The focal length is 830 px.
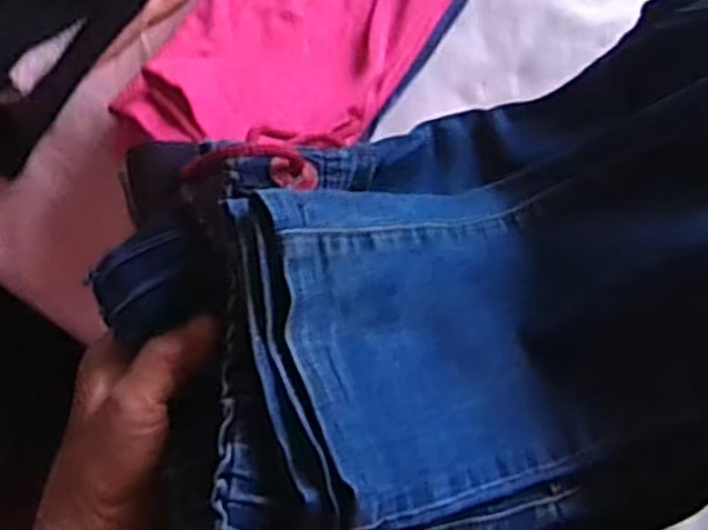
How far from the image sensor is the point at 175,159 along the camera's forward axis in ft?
1.283

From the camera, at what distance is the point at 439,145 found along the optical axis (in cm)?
46.3

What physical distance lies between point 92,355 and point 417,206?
163 mm

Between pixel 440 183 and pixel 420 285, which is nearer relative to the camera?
pixel 420 285

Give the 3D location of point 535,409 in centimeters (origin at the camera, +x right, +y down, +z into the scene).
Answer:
(9.0, 7.1, 40.3)

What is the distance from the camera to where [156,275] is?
14.50 inches

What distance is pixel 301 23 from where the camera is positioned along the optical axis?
0.684 meters

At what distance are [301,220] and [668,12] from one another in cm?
23.6

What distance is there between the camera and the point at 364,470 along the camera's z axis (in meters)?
0.320

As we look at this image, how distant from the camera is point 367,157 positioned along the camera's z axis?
40.0cm

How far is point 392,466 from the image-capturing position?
1.099 ft

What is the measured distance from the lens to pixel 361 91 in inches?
26.61

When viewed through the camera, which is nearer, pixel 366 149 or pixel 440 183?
pixel 366 149

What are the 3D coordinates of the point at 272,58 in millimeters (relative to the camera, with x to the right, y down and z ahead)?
(-63, -166, 671)

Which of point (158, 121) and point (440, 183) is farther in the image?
point (158, 121)

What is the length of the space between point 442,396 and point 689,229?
0.470 ft

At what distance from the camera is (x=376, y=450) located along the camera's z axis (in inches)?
13.06

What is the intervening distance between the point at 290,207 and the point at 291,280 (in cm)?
3.1

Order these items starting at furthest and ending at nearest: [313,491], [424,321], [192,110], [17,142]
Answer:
[17,142] → [192,110] → [424,321] → [313,491]

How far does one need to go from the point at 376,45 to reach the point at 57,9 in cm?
24.8

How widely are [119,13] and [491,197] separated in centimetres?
41.1

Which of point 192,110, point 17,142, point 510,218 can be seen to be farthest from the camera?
point 17,142

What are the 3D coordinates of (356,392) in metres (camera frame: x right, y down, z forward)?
(0.002, 0.052, 0.343)
